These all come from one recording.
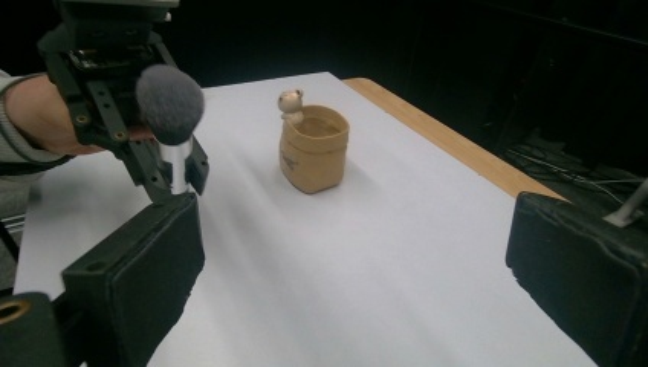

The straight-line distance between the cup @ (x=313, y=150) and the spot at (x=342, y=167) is 5.0 cm.
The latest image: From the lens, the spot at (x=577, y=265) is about 7.0 cm away.
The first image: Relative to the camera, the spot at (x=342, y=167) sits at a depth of 38.5 cm.
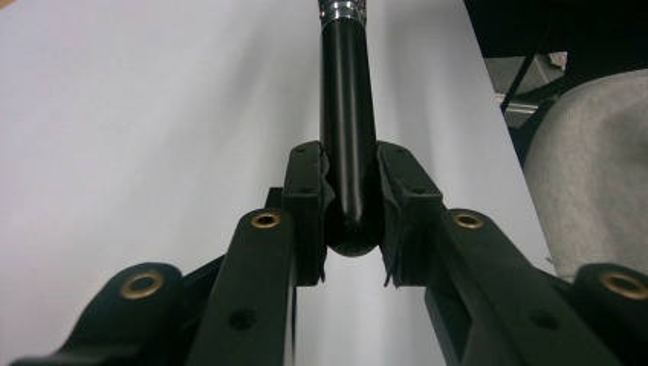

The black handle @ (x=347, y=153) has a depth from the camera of 10.5 cm.
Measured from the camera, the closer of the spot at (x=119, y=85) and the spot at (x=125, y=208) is the spot at (x=125, y=208).
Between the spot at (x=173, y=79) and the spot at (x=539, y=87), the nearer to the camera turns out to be the spot at (x=173, y=79).
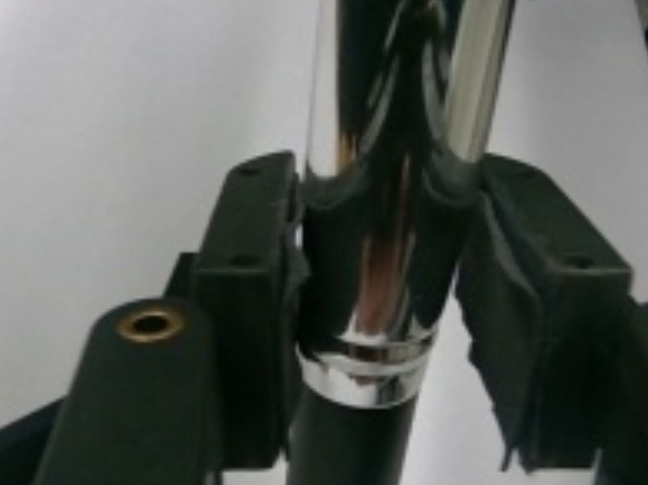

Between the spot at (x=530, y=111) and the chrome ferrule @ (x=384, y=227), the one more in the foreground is the chrome ferrule @ (x=384, y=227).
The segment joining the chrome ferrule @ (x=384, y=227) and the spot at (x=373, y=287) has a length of 0.8 cm.
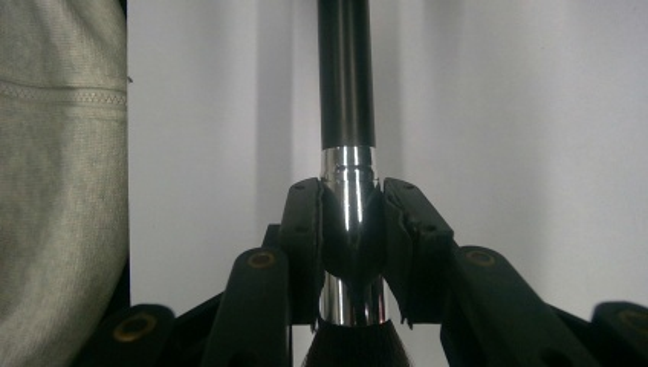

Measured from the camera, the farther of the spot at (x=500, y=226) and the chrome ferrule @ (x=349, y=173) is the spot at (x=500, y=226).
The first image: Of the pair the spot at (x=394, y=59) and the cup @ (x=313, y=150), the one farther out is the spot at (x=394, y=59).
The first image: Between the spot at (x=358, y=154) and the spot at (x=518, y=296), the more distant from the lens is the spot at (x=358, y=154).
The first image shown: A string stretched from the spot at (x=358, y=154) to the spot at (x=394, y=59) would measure 90.6 cm.
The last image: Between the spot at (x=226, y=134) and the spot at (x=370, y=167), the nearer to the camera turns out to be the spot at (x=370, y=167).
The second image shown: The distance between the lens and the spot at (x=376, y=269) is 16.7 cm.
